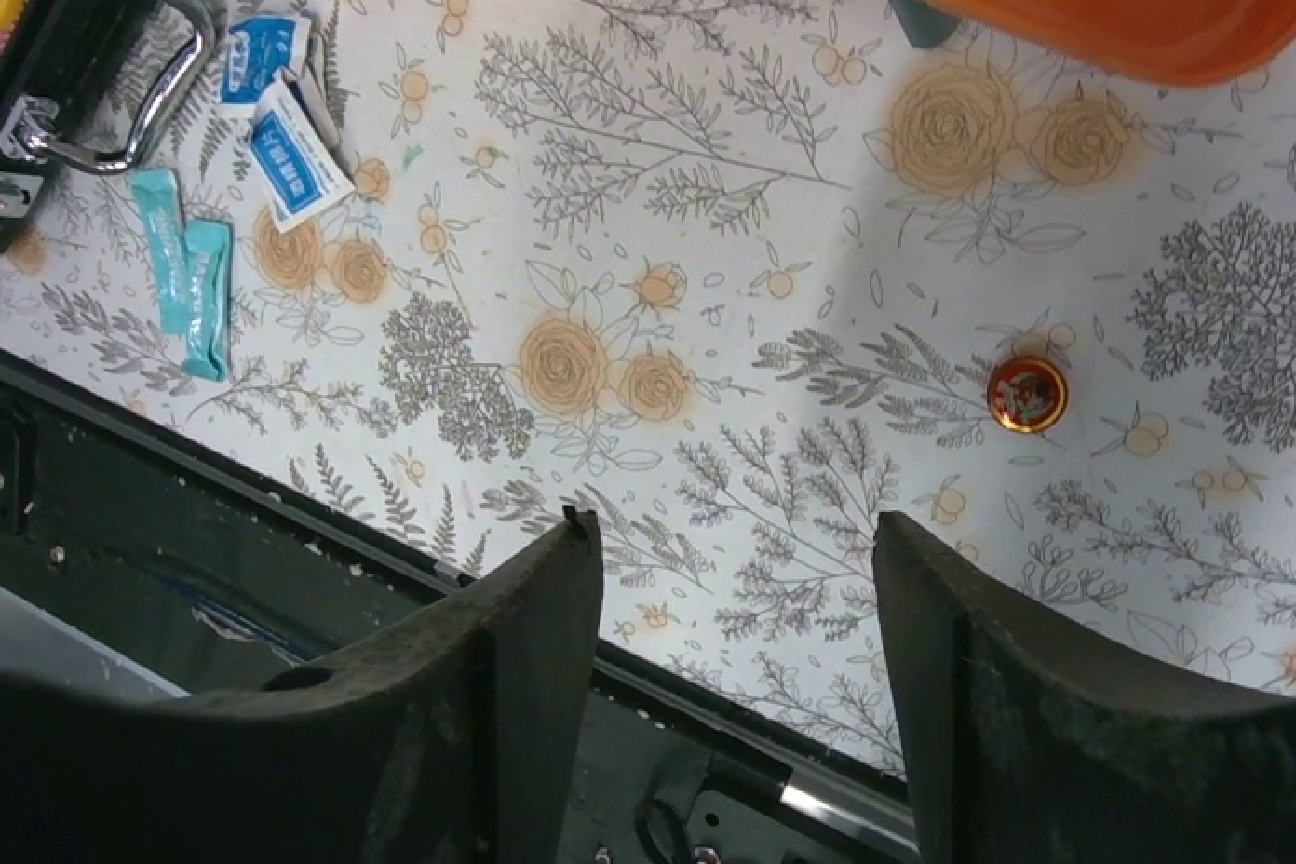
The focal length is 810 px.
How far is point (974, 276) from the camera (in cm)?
27.2
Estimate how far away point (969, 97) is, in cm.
26.2
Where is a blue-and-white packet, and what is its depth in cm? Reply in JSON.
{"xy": [270, 40], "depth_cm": 33.1}
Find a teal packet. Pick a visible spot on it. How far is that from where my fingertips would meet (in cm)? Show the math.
Where the fingertips would meet: at (736, 525), depth ≈ 14.9 cm
Teal packet: at (209, 239), depth ≈ 37.1 cm
Ahead = object depth − fingertip depth = 37.1 − 14.9 = 22.2 cm
Right of the fingertips ≈ -24.6 cm
Down from the fingertips ≈ -10.5 cm
Distance = √(ahead² + right² + down²) = √(22.2² + (-24.6)² + (-10.5)²) = 34.8 cm
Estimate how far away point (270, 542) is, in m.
0.399
